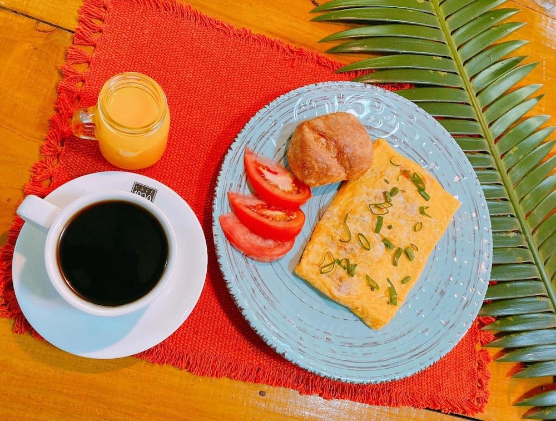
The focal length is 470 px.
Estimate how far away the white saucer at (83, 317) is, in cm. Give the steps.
Edges: (12, 264), (207, 264)
Physical size: about 15.6 cm
Size in pixels = 207 - 12 = 195 px
Depth = focal length * physical size / size in pixels = 470 * 15.6 / 195 = 37.6 cm
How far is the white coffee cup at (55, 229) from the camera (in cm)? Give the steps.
Edges: (22, 219), (168, 220)
Physical size: about 10.4 cm
Size in pixels = sqrt((168 - 22)^2 + (220 - 219)^2) = 146 px
Depth = focal length * physical size / size in pixels = 470 * 10.4 / 146 = 33.5 cm
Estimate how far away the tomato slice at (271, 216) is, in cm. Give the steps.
Edges: (227, 197), (305, 220)
Physical size: about 7.2 cm
Size in pixels = sqrt((305 - 227)^2 + (220 - 197)^2) = 81 px
Depth = focal length * physical size / size in pixels = 470 * 7.2 / 81 = 41.8 cm
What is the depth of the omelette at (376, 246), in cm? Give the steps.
Edges: (425, 169), (333, 300)
Physical size: about 15.1 cm
Size in pixels = sqrt((425 - 333)^2 + (300 - 169)^2) = 160 px
Depth = focal length * physical size / size in pixels = 470 * 15.1 / 160 = 44.4 cm
